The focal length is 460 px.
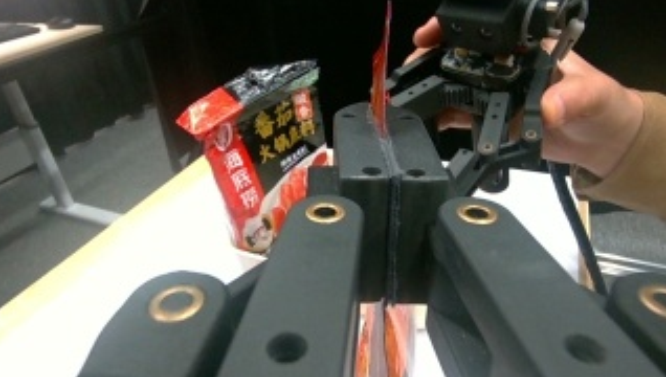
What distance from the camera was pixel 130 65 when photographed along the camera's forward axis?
261.9 cm

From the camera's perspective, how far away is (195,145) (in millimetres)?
1696

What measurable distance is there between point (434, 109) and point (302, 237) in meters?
0.219

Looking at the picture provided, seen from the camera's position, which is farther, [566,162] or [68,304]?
[68,304]

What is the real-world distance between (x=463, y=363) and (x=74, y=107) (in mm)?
2705

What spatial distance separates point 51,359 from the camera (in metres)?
0.432

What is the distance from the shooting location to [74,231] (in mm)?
1797

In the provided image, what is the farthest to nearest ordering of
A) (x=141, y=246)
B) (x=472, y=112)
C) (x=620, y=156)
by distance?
1. (x=141, y=246)
2. (x=620, y=156)
3. (x=472, y=112)

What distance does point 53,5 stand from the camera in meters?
2.098

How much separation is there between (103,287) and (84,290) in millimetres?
21

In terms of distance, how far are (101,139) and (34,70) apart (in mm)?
1450

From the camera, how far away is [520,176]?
0.598 metres

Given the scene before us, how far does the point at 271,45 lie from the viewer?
4.764ft

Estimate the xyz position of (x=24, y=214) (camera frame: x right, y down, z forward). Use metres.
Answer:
(-1.296, 0.108, 1.934)

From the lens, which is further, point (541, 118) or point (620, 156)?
point (620, 156)

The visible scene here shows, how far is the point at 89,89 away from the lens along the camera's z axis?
2415mm

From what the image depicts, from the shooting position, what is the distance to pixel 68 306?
488 mm

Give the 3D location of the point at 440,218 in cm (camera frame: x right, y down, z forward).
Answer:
(1.9, 0.5, 7.9)

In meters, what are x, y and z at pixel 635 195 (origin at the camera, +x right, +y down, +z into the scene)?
(0.216, 0.005, 0.318)

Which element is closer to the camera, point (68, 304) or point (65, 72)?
point (68, 304)

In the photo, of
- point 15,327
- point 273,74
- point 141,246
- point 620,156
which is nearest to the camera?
point 620,156

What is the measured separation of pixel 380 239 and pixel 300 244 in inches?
0.99
